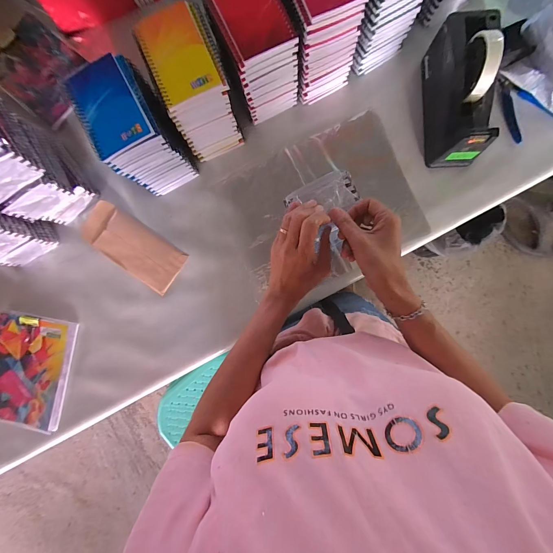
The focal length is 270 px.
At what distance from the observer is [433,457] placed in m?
0.183

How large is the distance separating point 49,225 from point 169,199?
0.225m

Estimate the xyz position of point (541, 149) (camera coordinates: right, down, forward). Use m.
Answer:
(0.454, -0.218, 0.462)

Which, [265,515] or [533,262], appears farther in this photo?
[533,262]

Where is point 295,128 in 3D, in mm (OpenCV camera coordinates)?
(35, -271, 495)

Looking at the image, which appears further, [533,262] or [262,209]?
[533,262]

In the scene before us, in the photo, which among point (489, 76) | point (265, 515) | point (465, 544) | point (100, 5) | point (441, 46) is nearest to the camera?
point (465, 544)

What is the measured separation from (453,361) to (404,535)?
203mm

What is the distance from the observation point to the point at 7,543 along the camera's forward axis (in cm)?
118.6

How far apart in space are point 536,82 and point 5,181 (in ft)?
2.687

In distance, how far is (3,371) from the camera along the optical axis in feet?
1.606

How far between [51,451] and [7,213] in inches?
50.06

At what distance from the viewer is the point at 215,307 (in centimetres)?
49.8

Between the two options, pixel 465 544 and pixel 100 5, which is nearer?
pixel 465 544

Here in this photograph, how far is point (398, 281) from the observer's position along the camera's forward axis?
1.034ft

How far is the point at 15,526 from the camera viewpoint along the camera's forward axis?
119.2 cm

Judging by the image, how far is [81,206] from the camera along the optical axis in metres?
0.492

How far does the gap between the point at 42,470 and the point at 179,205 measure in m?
1.461

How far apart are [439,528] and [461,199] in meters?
0.492

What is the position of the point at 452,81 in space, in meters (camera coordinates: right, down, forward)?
(0.267, -0.297, 0.410)

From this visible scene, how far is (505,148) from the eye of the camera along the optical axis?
465mm

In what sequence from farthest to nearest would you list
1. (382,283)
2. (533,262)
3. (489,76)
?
(533,262), (489,76), (382,283)

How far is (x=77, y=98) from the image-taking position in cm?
37.2
